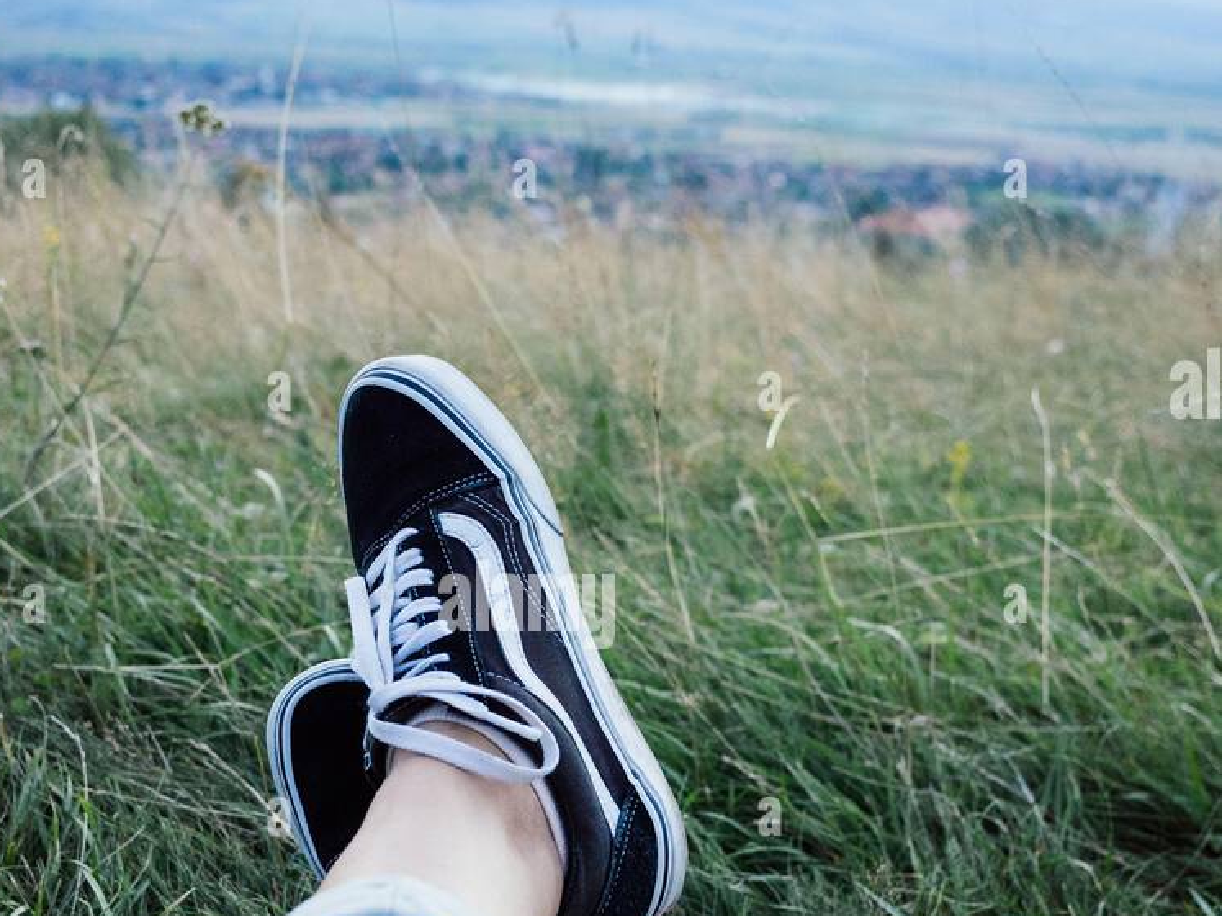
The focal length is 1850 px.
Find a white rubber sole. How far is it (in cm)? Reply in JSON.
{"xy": [552, 571], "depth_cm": 74.4}
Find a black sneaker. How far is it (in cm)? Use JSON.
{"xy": [496, 640], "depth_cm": 68.5}
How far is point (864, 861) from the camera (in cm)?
72.4
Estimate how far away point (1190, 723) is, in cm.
77.2
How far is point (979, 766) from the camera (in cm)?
75.5
